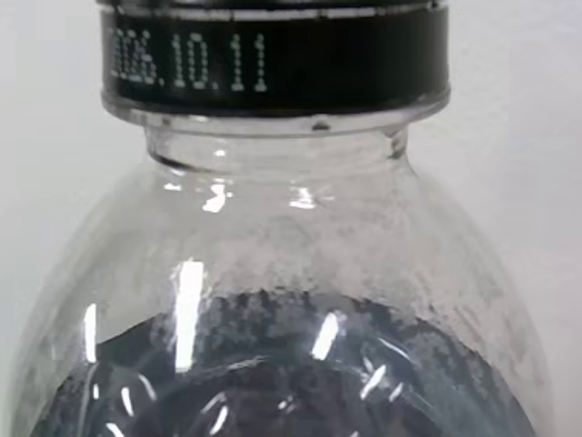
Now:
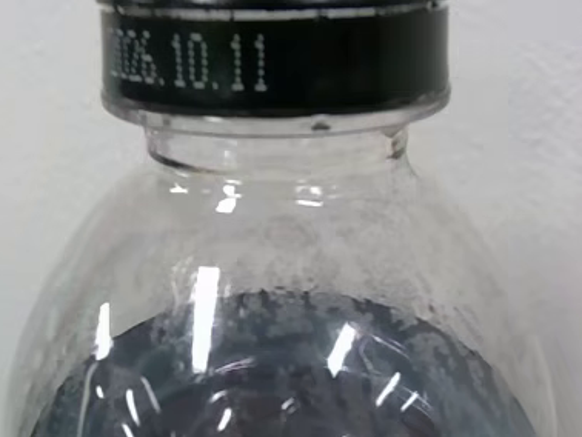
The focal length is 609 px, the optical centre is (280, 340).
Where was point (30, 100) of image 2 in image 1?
[82, 117]
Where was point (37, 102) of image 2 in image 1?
[87, 118]
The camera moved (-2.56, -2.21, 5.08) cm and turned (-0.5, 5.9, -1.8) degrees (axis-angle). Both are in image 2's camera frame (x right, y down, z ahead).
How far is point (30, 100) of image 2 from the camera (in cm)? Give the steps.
Same point in image 1: (82, 117)
Lens distortion: small
With the camera's turn undone = (82, 117) rotated by (0.5, -5.9, 1.8) degrees = (17, 95)
Shift in x = 17 - 30 = -13 px
Pixels from centre = 17 - 280 = -263 px
Depth = (focal length × move right - pixels from centre × move ahead) / shift = (609 × (-2.56) - (-263) × 5.08) / (-13) = (-1559.04 - (-1336.04)) / (-13) = -223 / (-13) = 17.2 cm
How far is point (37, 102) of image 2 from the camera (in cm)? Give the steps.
Same point in image 1: (87, 118)
Lens distortion: small
With the camera's turn undone = (87, 118) rotated by (0.5, -5.9, 1.8) degrees = (22, 96)
Shift in x = 22 - 37 = -15 px
Pixels from centre = 22 - 280 = -258 px
Depth = (focal length × move right - pixels from centre × move ahead) / shift = (609 × (-2.56) - (-258) × 5.08) / (-15) = (-1559.04 - (-1310.64)) / (-15) = -248.4 / (-15) = 16.6 cm
